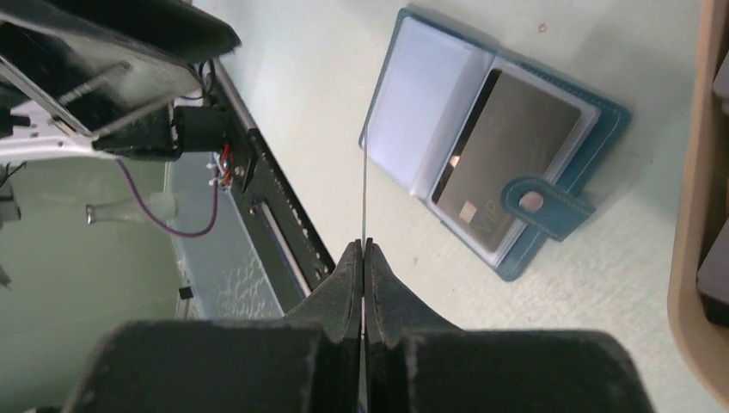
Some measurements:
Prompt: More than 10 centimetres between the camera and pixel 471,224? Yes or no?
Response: yes

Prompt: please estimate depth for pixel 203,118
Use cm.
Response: Around 48.6 centimetres.

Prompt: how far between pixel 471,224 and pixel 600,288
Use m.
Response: About 0.070 metres apart.

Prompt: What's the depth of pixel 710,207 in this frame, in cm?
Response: Depth: 12.3 centimetres.

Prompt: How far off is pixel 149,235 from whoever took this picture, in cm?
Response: 143.5 centimetres, roughly.

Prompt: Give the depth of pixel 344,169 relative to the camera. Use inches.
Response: I'd say 12.7 inches.

